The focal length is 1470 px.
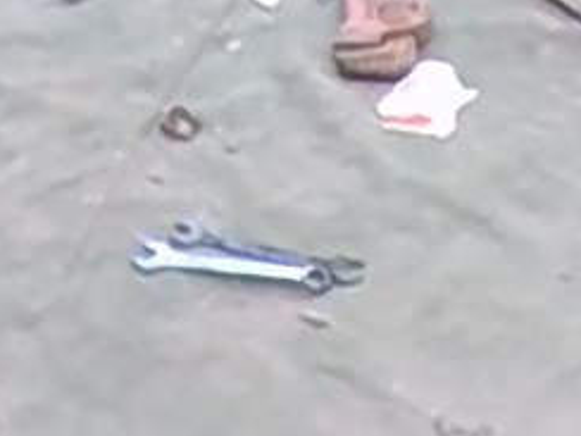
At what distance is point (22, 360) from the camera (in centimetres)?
109.1

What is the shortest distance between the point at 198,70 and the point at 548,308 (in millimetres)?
403

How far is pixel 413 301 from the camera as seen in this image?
1093mm

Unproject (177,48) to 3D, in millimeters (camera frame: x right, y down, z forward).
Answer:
(-100, -151, 1327)

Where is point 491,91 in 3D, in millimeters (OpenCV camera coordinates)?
(174, -110, 1268)

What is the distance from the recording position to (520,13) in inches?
52.31

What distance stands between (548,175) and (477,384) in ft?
0.69

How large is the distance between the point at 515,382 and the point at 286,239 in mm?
218

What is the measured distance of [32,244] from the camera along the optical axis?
3.844ft

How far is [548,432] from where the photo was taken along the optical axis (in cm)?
100.9

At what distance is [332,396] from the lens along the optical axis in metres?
1.03

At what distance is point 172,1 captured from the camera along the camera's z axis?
1370 millimetres

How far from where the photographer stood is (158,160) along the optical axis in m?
1.22

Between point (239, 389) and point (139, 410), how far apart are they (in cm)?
7.1

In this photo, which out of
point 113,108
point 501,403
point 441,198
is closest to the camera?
point 501,403

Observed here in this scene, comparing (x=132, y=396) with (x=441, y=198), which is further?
(x=441, y=198)

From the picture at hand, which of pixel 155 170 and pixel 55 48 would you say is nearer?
pixel 155 170

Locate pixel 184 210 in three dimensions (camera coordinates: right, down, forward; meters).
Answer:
(-0.084, -0.006, 1.190)

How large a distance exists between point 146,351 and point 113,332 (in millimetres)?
36

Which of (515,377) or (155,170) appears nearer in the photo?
(515,377)

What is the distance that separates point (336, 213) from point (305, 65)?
178 mm

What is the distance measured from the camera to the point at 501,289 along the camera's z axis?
1.09m

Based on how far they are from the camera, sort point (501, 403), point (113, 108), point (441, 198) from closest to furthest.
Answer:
point (501, 403), point (441, 198), point (113, 108)
